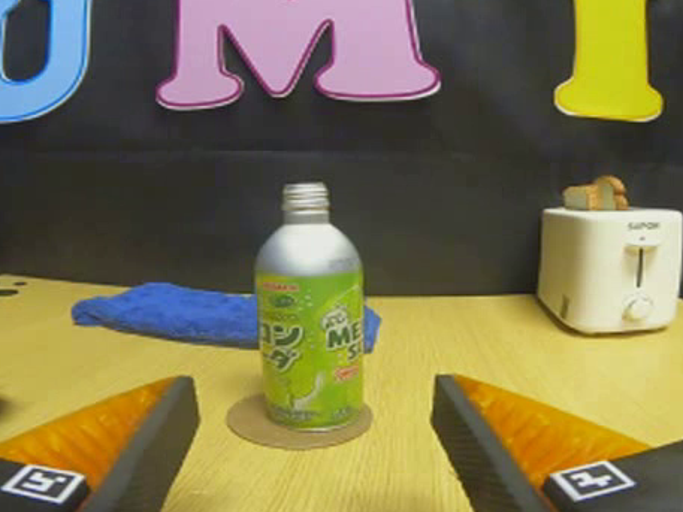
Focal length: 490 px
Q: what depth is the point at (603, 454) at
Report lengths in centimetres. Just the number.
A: 9.3
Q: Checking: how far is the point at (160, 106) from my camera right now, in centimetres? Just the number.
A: 58.5
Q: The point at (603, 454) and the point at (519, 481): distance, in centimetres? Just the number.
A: 2.5
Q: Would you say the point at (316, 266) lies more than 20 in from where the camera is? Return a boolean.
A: False
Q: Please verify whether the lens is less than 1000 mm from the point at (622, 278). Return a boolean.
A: True
